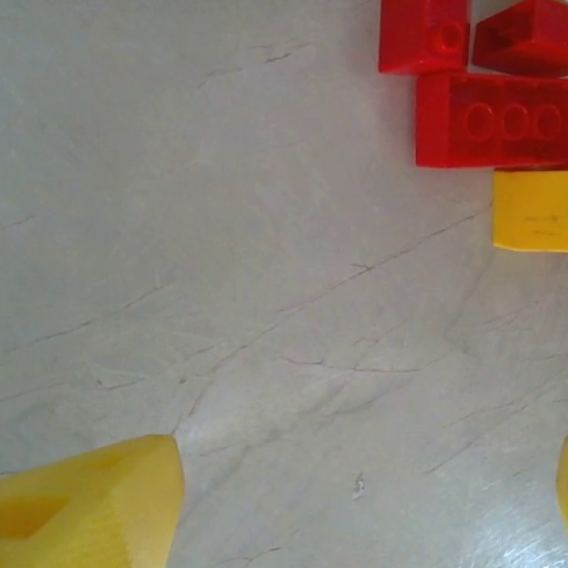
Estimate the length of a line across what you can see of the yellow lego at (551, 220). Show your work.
Actual size ≈ 3.1 cm
Endpoints: (551, 171), (551, 250)
Size in the image = 250 − 171 = 79 px
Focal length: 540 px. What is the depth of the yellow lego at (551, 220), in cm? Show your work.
Depth = focal length × actual size / size in the image = 540 × 3.1 / 79 = 21.2 cm
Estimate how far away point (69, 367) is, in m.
0.161
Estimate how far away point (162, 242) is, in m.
0.167
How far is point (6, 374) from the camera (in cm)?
15.4
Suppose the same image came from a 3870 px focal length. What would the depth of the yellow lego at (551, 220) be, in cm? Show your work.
Depth = focal length × actual size / size in the image = 3870 × 3.1 / 79 = 151.9 cm
